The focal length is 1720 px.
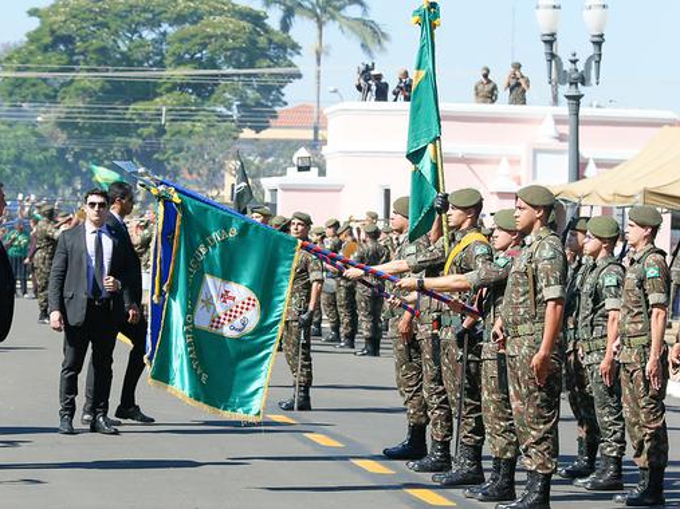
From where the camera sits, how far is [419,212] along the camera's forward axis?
43.0 feet

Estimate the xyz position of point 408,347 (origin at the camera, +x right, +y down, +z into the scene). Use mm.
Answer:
(528, 719, 13266)

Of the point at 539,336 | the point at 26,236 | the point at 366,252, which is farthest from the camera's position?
the point at 26,236

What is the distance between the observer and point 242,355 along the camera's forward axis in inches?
494

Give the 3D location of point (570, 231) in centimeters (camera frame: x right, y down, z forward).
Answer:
(203, -21, 1516)

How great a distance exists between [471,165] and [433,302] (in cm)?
3088

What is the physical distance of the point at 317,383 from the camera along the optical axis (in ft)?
64.8

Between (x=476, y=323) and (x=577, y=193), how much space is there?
13292 millimetres

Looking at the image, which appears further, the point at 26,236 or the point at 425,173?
the point at 26,236

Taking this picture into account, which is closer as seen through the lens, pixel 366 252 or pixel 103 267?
pixel 103 267

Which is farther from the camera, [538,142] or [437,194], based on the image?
[538,142]

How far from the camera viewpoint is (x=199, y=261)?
41.2 ft

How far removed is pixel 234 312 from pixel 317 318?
16.5 m

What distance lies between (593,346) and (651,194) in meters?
10.2

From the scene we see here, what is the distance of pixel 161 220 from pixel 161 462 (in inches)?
70.6

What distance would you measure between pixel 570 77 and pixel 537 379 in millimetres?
14679

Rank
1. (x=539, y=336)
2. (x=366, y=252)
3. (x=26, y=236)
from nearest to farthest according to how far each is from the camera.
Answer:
1. (x=539, y=336)
2. (x=366, y=252)
3. (x=26, y=236)

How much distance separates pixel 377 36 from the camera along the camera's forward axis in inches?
3104

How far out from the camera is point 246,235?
41.7 ft

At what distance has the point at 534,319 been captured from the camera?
10970 millimetres

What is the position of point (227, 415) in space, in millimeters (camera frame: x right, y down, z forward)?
(-813, 1167, 12397)

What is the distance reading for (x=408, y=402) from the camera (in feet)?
43.7

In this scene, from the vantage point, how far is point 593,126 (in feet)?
144
